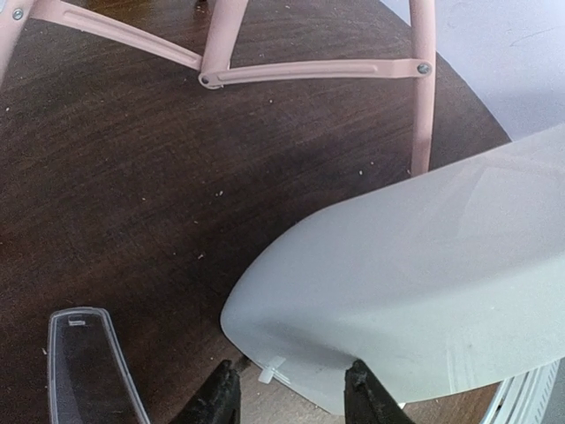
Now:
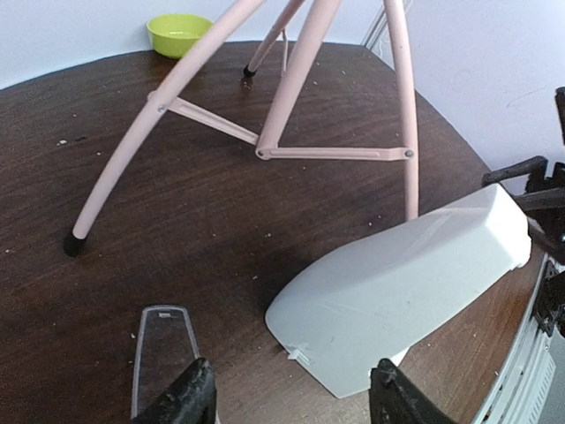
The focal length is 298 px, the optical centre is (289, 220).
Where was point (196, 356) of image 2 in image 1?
[124, 377]
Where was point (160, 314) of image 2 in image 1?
[70, 323]
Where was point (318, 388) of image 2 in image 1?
[297, 405]
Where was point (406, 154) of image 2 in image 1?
[419, 69]
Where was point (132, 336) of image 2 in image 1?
[44, 351]
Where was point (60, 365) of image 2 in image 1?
out of view
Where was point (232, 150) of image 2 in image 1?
[174, 84]
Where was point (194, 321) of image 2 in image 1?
[119, 327]
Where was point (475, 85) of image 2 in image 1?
[474, 20]
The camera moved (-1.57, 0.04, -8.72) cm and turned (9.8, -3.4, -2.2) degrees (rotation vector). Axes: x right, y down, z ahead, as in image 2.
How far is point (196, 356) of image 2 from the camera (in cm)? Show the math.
Same point in image 1: (124, 377)
Lens distortion: too large to triangulate
Estimated depth ~ 21.1 cm
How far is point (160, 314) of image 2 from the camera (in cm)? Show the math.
Same point in image 1: (70, 323)
Lens distortion: too large to triangulate
Estimated depth ~ 21.9 cm
